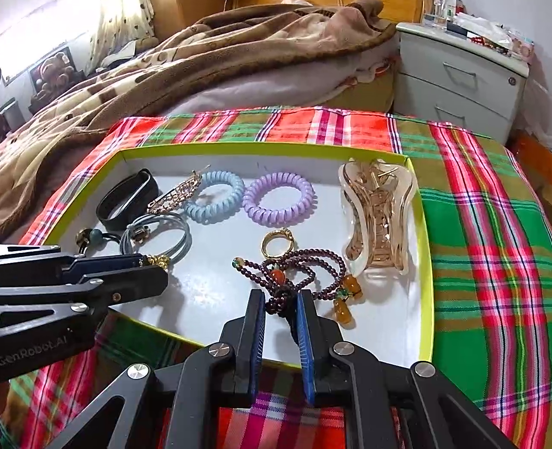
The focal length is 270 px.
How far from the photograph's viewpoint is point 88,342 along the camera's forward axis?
8.3 centimetres

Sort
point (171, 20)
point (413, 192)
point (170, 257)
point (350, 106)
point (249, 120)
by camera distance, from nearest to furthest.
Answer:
1. point (413, 192)
2. point (170, 257)
3. point (249, 120)
4. point (350, 106)
5. point (171, 20)

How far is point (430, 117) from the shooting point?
2.161ft

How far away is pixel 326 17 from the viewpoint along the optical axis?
74.6 cm

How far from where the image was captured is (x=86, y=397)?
0.110 m

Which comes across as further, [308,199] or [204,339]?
[308,199]

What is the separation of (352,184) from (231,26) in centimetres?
124.6

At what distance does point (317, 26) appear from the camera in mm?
750

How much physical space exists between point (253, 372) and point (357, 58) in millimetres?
738

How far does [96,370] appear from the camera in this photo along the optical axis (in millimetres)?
123

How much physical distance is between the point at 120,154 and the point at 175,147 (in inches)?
2.92

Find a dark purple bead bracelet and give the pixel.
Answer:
(302, 269)

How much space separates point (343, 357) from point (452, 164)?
8.79 inches

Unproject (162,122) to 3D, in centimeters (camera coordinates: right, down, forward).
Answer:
(-15.8, -14.3, 32.7)

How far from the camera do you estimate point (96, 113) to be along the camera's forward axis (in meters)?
0.491

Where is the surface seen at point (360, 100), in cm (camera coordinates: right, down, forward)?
(24.5, -36.1, 68.2)

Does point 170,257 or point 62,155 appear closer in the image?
point 170,257

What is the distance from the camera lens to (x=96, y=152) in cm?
32.2
